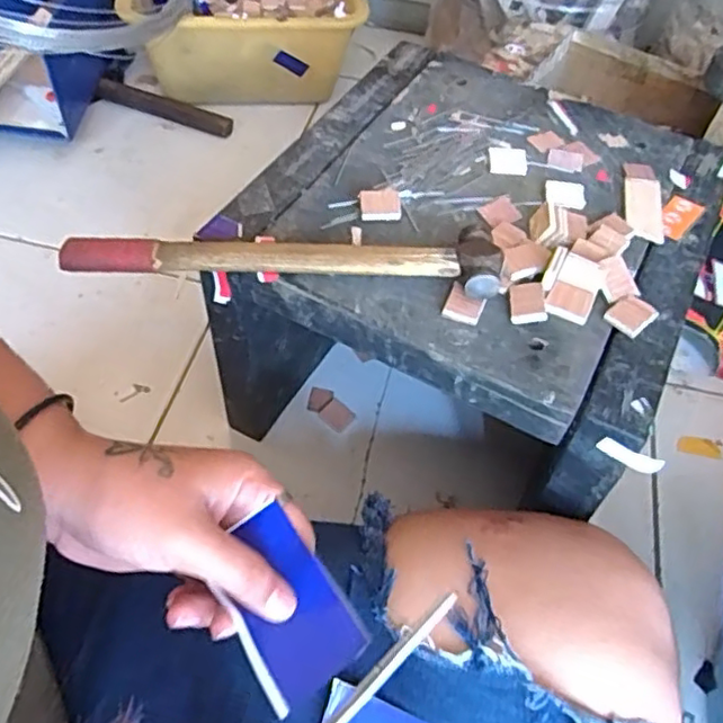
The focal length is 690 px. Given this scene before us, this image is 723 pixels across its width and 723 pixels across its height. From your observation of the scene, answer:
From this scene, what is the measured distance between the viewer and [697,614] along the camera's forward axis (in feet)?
1.66

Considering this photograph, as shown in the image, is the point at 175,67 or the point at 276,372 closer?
the point at 276,372

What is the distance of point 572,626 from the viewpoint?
0.33 m

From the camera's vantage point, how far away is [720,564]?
53.0 centimetres

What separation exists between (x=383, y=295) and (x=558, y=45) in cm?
40.1

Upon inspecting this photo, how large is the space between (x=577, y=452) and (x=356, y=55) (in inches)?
30.17

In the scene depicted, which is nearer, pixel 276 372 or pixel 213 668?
pixel 213 668

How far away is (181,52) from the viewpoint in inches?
30.36

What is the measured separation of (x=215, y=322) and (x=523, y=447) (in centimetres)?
26.9

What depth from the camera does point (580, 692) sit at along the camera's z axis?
315 millimetres

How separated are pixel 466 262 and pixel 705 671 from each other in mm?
331

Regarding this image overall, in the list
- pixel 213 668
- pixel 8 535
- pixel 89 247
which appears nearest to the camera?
pixel 8 535

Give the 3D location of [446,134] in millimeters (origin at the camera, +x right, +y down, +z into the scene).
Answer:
(60, -159, 484)

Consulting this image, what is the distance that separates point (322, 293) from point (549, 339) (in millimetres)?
127

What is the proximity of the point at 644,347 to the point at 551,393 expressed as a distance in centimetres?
6.7

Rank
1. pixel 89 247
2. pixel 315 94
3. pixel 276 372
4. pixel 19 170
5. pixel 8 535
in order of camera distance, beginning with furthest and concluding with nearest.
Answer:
pixel 315 94, pixel 19 170, pixel 276 372, pixel 89 247, pixel 8 535

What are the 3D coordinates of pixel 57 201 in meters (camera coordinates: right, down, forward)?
(-0.317, -0.168, 0.722)

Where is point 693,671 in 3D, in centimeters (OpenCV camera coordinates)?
(22.7, 21.3, 47.3)

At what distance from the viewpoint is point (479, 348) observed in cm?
37.0

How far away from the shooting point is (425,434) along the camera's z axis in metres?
0.58

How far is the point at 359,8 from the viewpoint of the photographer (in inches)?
29.95

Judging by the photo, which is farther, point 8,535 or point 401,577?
point 401,577

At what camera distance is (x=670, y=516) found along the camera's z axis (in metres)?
0.55
